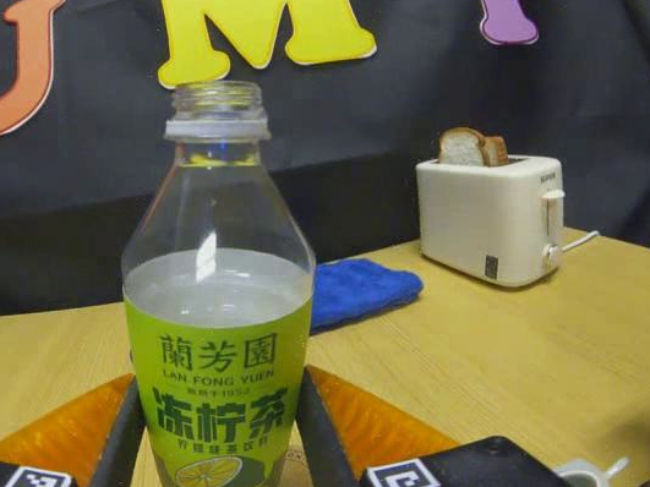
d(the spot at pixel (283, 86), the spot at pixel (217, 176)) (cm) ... 48.5
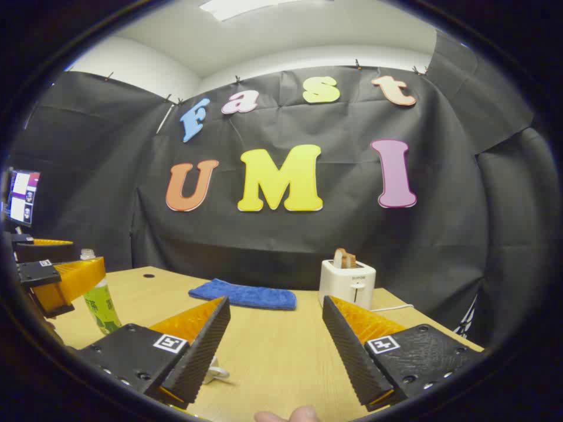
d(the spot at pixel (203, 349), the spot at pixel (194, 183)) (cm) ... 91.4
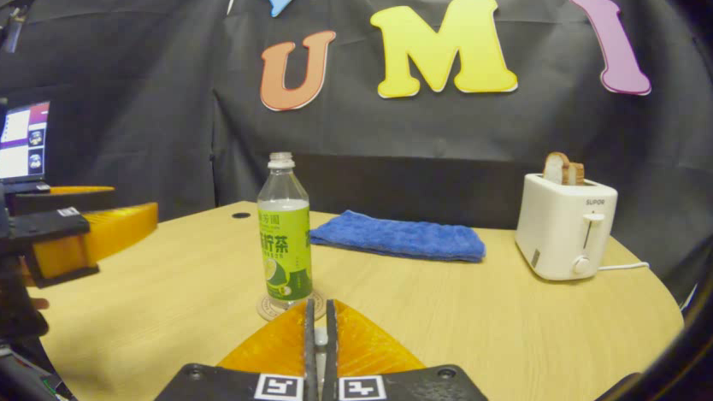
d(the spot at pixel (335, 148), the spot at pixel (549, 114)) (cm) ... 56.8
